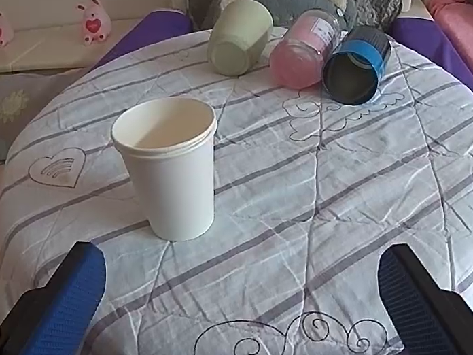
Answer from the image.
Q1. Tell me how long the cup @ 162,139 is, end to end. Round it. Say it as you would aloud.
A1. eleven centimetres

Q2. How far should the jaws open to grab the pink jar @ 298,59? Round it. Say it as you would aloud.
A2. six centimetres

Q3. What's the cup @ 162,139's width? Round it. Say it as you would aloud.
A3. six centimetres

